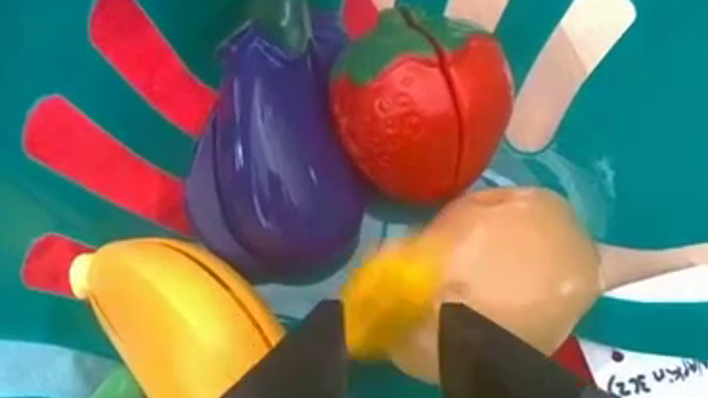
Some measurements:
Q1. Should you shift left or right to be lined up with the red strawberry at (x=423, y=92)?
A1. Right for the red strawberry at (x=423, y=92).

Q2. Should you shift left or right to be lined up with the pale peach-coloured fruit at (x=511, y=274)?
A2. Right for the pale peach-coloured fruit at (x=511, y=274).

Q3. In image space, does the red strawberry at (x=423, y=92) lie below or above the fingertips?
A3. The red strawberry at (x=423, y=92) appears above the fingertips in the photo.

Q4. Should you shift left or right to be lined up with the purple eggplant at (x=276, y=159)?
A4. Left for the purple eggplant at (x=276, y=159).

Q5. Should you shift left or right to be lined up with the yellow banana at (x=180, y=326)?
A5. Left for the yellow banana at (x=180, y=326).

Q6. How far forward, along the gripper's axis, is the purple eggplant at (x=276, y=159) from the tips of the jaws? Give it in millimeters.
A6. The purple eggplant at (x=276, y=159) is 51 millimeters ahead.

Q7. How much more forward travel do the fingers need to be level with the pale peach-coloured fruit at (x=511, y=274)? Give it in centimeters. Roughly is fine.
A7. Close to 3 centimeters.

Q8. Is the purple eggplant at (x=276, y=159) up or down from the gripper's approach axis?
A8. Move up.

